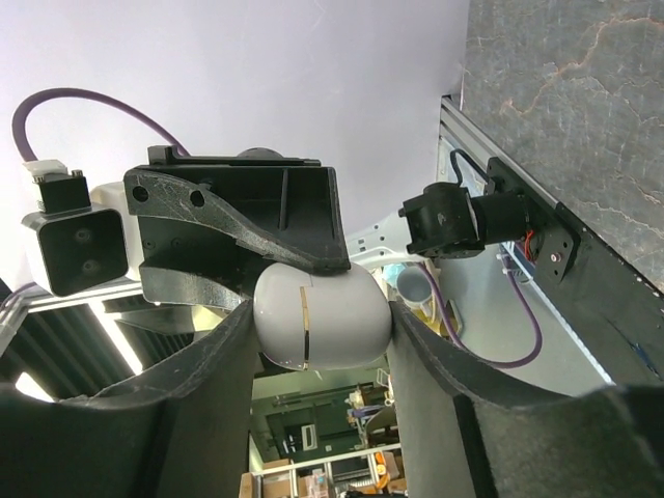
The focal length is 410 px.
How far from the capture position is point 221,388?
0.09 meters

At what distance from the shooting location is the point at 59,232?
20.3 cm

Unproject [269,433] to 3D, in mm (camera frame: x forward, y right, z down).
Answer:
(4675, -706, 2125)

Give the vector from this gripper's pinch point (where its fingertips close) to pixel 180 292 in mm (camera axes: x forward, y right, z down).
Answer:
(60, -76, 1)

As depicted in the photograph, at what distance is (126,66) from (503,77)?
55.0 cm

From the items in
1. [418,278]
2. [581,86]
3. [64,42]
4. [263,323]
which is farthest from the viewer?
[418,278]

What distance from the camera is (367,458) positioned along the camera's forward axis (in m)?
3.38

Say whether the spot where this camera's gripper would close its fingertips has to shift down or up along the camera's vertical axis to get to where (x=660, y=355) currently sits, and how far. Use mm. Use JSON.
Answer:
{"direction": "down", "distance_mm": 68}

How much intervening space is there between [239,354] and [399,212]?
413 mm

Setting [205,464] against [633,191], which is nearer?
[205,464]

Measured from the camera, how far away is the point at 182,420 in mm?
63

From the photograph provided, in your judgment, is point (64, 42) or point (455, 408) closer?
point (455, 408)

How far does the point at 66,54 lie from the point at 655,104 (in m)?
0.73

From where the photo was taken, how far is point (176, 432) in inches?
2.38

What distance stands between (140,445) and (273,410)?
5170 mm

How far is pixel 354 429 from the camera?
4577 mm

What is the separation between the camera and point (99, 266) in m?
0.22

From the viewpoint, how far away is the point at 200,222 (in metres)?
0.19

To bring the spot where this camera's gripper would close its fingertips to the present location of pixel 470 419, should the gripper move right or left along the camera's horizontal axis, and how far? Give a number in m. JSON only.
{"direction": "right", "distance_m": 0.023}

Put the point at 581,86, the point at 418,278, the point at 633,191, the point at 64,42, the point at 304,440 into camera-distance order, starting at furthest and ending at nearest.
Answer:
the point at 304,440 > the point at 418,278 > the point at 64,42 > the point at 581,86 > the point at 633,191

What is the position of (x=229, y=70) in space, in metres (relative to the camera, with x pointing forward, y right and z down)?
(0.647, -0.161, -0.288)

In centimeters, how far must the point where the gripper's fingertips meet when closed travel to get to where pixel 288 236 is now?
3.2

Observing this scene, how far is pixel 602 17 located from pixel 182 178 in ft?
1.23

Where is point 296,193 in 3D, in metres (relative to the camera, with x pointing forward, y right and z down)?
(0.203, -0.017, -0.028)

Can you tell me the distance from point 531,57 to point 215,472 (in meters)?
0.51

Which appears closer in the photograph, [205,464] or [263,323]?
[205,464]

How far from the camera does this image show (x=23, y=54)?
0.59 meters
